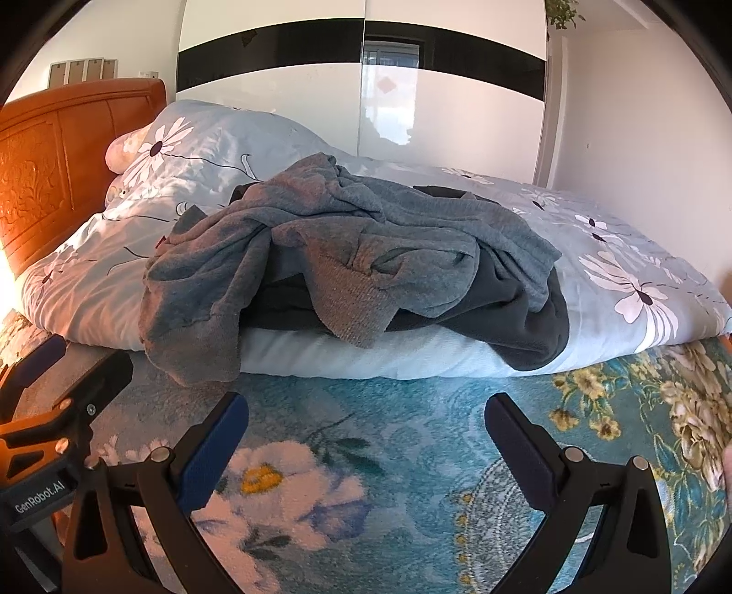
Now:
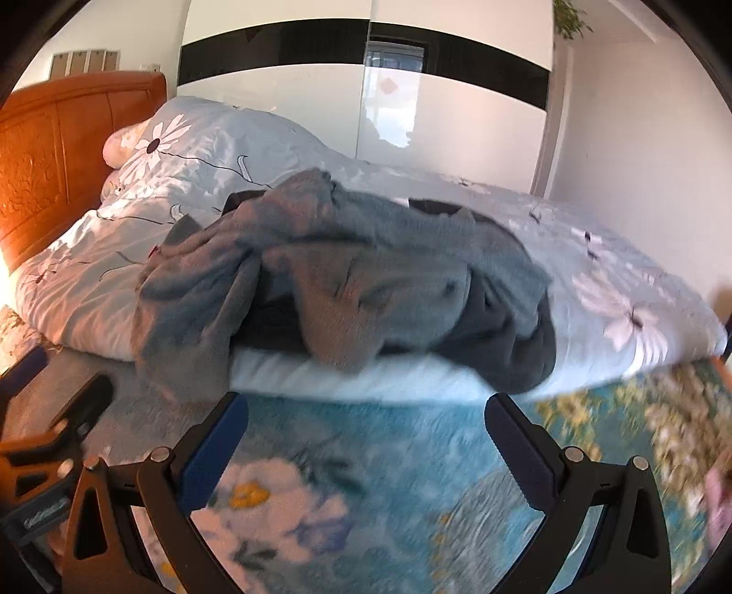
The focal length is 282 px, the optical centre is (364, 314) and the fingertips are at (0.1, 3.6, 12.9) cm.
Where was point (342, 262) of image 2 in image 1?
[352, 235]
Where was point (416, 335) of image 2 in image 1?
[428, 306]
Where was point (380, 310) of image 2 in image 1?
[392, 278]
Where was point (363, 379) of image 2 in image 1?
[377, 353]
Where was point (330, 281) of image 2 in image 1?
[340, 252]
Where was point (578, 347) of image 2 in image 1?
[591, 322]
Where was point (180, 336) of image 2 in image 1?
[188, 315]
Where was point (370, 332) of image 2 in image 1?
[382, 301]
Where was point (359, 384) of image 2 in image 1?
[373, 360]
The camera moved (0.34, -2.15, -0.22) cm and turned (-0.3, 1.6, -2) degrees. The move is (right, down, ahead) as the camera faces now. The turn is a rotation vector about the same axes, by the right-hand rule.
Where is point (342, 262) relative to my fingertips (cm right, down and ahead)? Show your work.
Same point in image 1: (352, 235)
Lens distortion: small
Without the rotation = (352, 235) rotated by (0.3, -1.6, 2) degrees = (347, 233)
Disparity in y = 233 - 262 = -29 px
Pixels from centre = 233 - 314 = -81 px
Depth = (focal length × move down - pixels from centre × move ahead) / disparity = (282 × (-2.15) - (-81) × (-0.22)) / (-29) = (-606.3 - 17.82) / (-29) = -624.12 / (-29) = 21.5 cm
Right of the camera = (x - centre x) × depth / focal length = (342 - 364) × 21.5 / 282 = -1.7 cm
Down from the camera = (y - centre y) × depth / focal length = (262 - 314) × 21.5 / 282 = -4.0 cm
Offset = (right, down, depth) - fingertips = (-1.7, -4.0, 21.5) - (0.1, 3.6, 12.9) = (-1.8, -7.6, 8.6) cm
Between the fingers? no
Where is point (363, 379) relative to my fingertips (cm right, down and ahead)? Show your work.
Same point in image 1: (377, 353)
Lens distortion: small
Without the rotation = (377, 353) rotated by (0.3, -1.6, 2) degrees = (368, 352)
Disparity in y = 352 - 379 = -27 px
Pixels from centre = 352 - 314 = 38 px
Depth = (focal length × move down - pixels from centre × move ahead) / disparity = (282 × (-2.15) - 38 × (-0.22)) / (-27) = (-606.3 - (-8.36)) / (-27) = -597.94 / (-27) = 22.1 cm
Right of the camera = (x - centre x) × depth / focal length = (363 - 364) × 22.1 / 282 = -0.1 cm
Down from the camera = (y - centre y) × depth / focal length = (379 - 314) × 22.1 / 282 = 5.1 cm
Offset = (right, down, depth) - fingertips = (-0.1, 5.1, 22.1) - (0.1, 3.6, 12.9) = (-0.2, 1.5, 9.2) cm
Between the fingers? no
